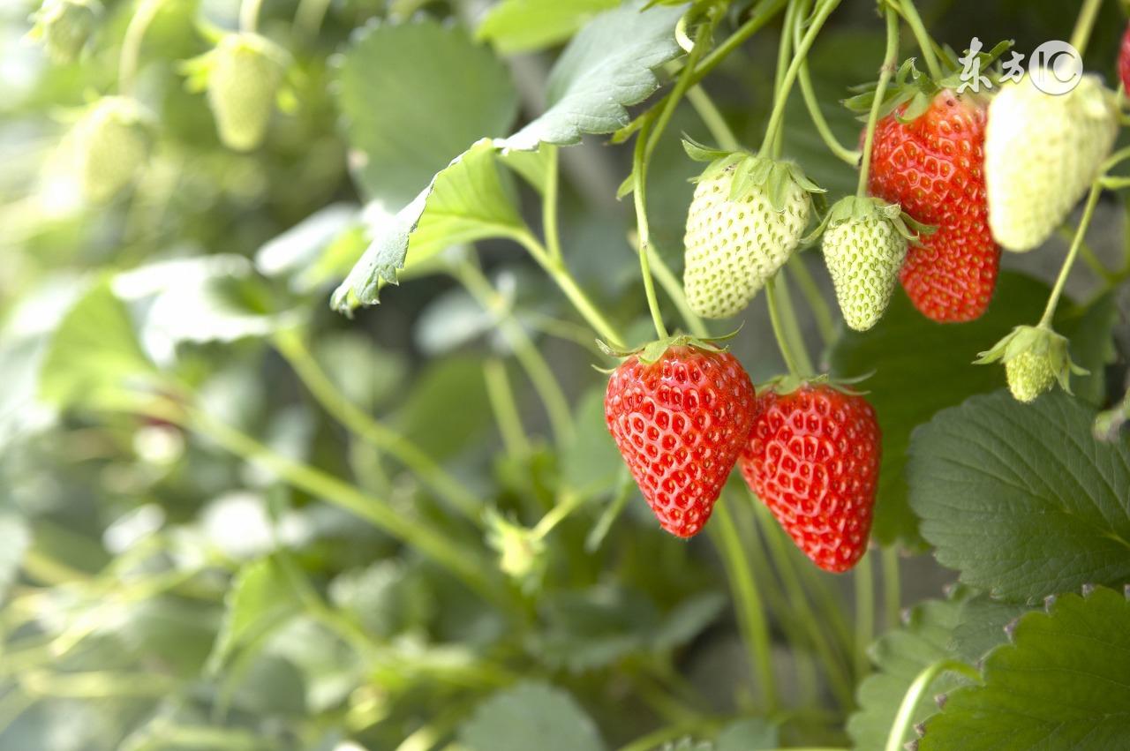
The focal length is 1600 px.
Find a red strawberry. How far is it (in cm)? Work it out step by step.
Location: (940, 202)
Opposite edges: (933, 98), (959, 319)
Apparent span = √((959 − 933)² + (319 − 98)²) = 223 px
Physical span ≈ 4.7 cm
Depth = focal length × physical span / apparent span = 1600 × 4.7 / 223 = 33.7 cm
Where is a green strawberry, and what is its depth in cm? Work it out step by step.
Location: (742, 227)
Opposite edges: (707, 318), (769, 160)
Apparent span = √((769 − 707)² + (318 − 160)²) = 170 px
Physical span ≈ 3.5 cm
Depth = focal length × physical span / apparent span = 1600 × 3.5 / 170 = 32.9 cm
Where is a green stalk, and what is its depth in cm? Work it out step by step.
Location: (643, 229)
Opposite edges: (659, 336), (681, 79)
Apparent span = √((681 − 659)² + (336 − 79)²) = 258 px
Physical span ≈ 5.5 cm
Depth = focal length × physical span / apparent span = 1600 × 5.5 / 258 = 34.1 cm
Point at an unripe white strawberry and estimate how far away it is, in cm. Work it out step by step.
Location: (1044, 154)
Opposite edges: (1001, 245), (1085, 76)
Apparent span = √((1085 − 1001)² + (245 − 76)²) = 189 px
Physical span ≈ 3.3 cm
Depth = focal length × physical span / apparent span = 1600 × 3.3 / 189 = 27.9 cm
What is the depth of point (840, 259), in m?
0.32
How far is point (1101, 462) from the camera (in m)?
0.36
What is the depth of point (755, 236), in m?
0.33
